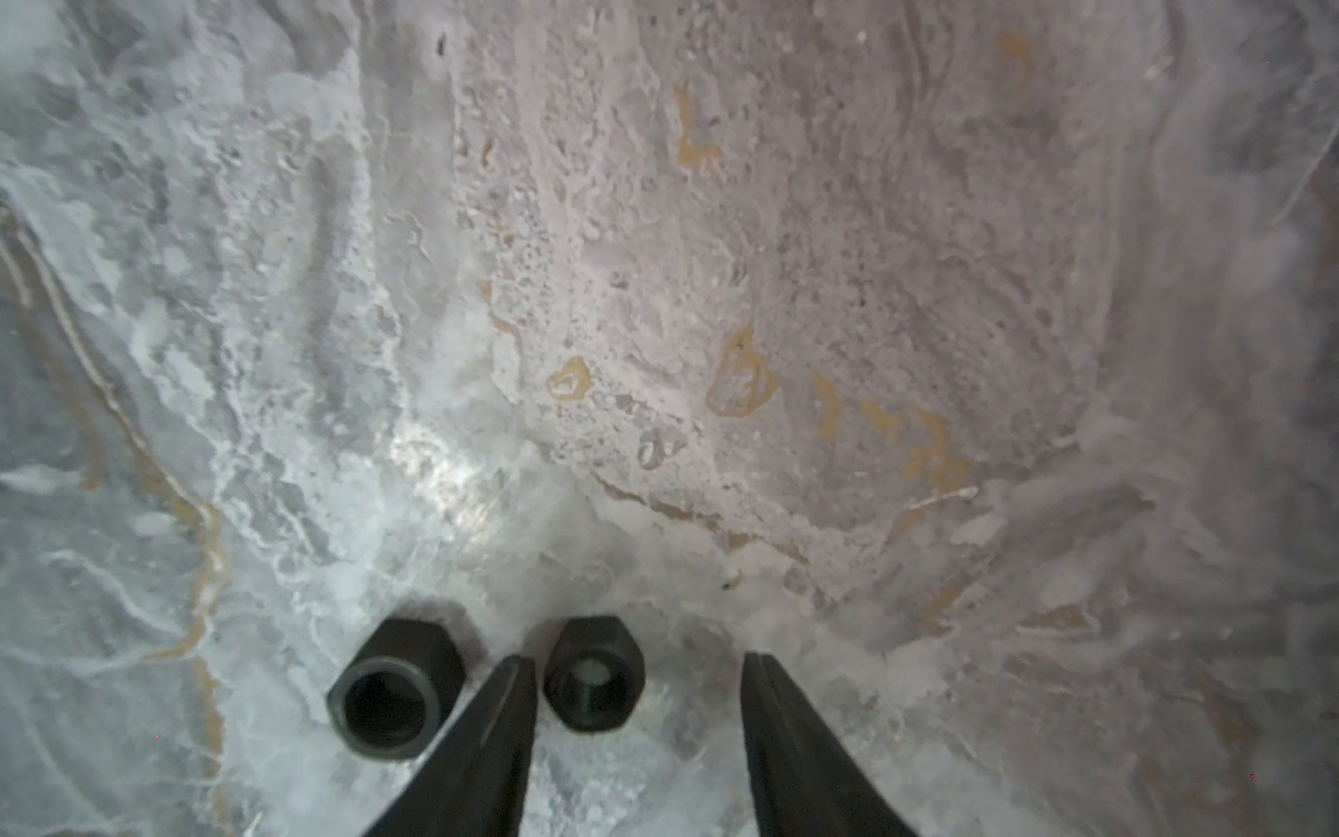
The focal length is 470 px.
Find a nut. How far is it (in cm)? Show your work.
Position in the image: (597, 669)
Endpoints: (545, 674), (644, 674)
Apparent span = 644 − 545 = 99 px
Physical span ≈ 1.9 cm
Distance from the camera = focal length × physical span ÷ apparent span = 470 × 1.9 ÷ 99 = 9.0 cm
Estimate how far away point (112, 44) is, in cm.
7.7
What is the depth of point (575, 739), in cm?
10.0
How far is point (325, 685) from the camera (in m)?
0.095
